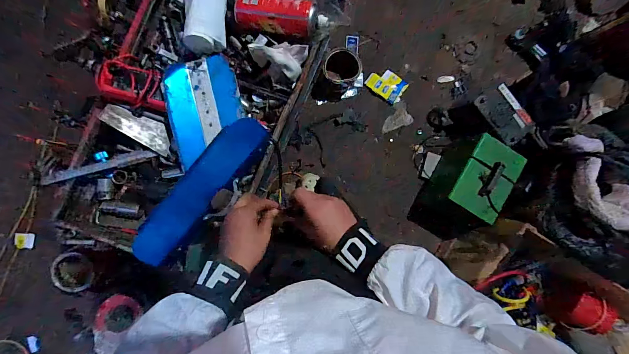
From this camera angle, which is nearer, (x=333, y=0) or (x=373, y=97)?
(x=333, y=0)

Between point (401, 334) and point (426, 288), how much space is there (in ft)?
0.588

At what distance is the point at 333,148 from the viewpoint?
1433 mm

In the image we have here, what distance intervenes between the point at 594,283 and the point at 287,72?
130.8 cm

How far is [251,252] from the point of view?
1.404 ft

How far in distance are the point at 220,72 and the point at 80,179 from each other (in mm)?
368

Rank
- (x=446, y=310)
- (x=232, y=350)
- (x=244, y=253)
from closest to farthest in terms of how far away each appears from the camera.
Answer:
1. (x=232, y=350)
2. (x=446, y=310)
3. (x=244, y=253)

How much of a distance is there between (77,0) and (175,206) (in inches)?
19.92

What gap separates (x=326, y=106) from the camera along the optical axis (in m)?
1.385

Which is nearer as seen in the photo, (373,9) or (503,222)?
(503,222)

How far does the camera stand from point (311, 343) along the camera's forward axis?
227 mm

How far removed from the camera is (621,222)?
103.6 cm

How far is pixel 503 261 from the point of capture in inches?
39.61

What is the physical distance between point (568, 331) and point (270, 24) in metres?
1.686

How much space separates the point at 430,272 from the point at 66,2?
2.620 feet

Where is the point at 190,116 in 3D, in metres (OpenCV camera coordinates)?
(-0.251, -0.122, 0.619)

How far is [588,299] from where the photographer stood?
118.0 cm

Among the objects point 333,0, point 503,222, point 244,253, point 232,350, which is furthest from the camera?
point 503,222

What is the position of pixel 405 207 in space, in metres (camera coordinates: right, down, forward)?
(0.424, 0.141, 1.424)

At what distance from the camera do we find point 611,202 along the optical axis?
41.92 inches

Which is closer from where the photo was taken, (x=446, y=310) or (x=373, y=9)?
(x=446, y=310)

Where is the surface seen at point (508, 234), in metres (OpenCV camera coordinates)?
(0.713, 0.213, 1.122)

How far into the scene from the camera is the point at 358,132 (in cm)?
144.9
